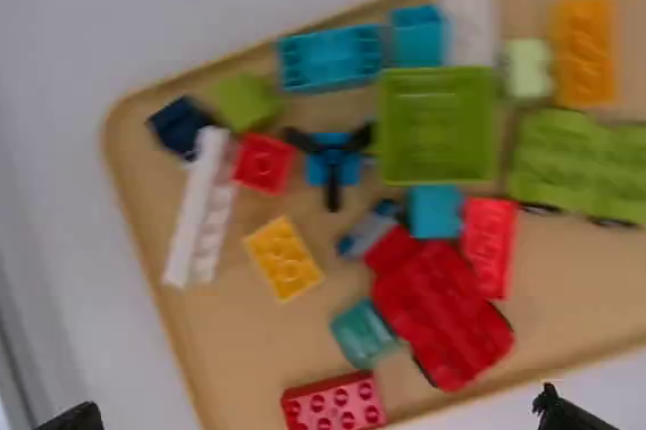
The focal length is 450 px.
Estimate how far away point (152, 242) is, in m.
0.306
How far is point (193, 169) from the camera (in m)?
0.263
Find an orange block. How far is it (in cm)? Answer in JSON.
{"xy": [585, 51], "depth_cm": 26.2}
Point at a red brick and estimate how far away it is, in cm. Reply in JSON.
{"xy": [334, 409], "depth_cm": 28.7}
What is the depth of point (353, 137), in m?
0.270
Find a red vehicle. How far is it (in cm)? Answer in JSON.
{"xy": [446, 317], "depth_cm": 26.7}
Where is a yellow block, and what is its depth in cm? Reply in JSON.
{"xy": [283, 256], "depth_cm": 27.9}
